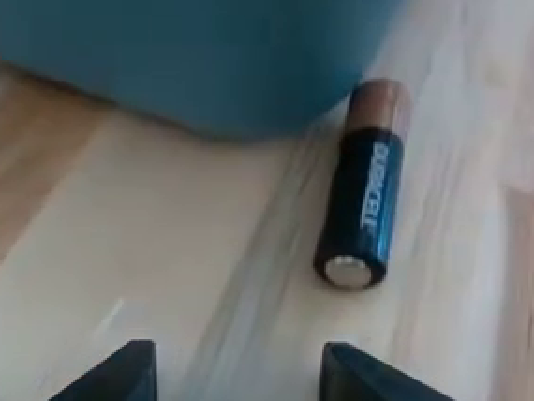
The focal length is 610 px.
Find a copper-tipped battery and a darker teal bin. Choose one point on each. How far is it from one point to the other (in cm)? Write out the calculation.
Copper-tipped battery: at (362, 197), depth ≈ 12.0 cm
Darker teal bin: at (212, 25), depth ≈ 10.7 cm
Difference in the image plane ≈ 4.2 cm
Depth difference = 12.0 - 10.7 = 1.3 cm
Distance = sqrt(difference in the image plane^2 + depth difference^2) = sqrt(4.2^2 + 1.3^2) = 4.4 cm
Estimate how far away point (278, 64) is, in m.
0.112
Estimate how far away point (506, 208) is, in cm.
13.3
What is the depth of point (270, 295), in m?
0.120
